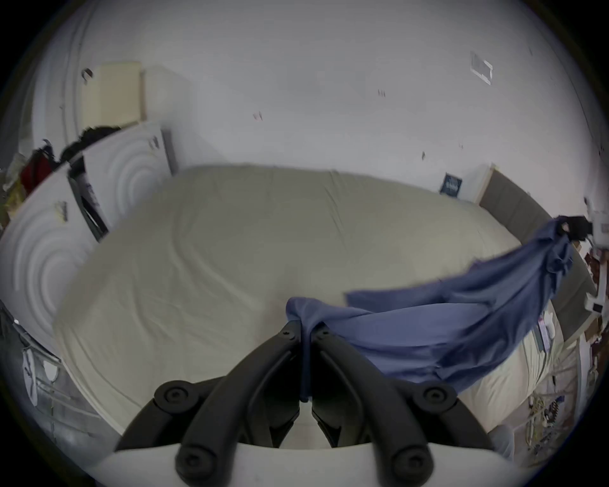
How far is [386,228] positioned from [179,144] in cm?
132.1

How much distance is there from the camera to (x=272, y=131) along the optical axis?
0.860 metres

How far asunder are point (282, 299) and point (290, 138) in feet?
2.849

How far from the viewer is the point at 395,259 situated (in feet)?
1.564

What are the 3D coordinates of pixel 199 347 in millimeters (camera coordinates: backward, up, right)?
(-272, -198, -200)

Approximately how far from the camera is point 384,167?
3.065 ft

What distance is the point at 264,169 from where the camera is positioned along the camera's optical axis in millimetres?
1005

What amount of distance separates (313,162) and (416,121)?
2.159 ft

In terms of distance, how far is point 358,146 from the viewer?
87.9cm

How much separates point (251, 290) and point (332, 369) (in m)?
0.345

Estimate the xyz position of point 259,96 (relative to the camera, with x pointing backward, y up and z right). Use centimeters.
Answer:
(-73.3, 78.7, -23.9)

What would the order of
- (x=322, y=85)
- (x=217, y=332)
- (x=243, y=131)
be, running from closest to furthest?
(x=217, y=332) < (x=322, y=85) < (x=243, y=131)

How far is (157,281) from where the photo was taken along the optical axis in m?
0.367

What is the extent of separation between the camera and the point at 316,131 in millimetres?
848

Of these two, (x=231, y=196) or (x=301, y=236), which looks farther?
(x=231, y=196)

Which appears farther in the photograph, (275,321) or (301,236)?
(301,236)

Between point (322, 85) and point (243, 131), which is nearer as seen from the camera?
point (322, 85)

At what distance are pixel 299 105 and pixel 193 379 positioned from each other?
112.2 cm

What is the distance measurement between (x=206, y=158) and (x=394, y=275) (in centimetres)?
119.8

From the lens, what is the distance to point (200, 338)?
286 millimetres

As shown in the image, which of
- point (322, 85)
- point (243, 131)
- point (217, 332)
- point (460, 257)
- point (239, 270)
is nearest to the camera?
point (217, 332)

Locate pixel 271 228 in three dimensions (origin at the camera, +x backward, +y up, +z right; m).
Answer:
(-0.556, 0.048, -0.104)

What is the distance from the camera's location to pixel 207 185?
32.10 inches
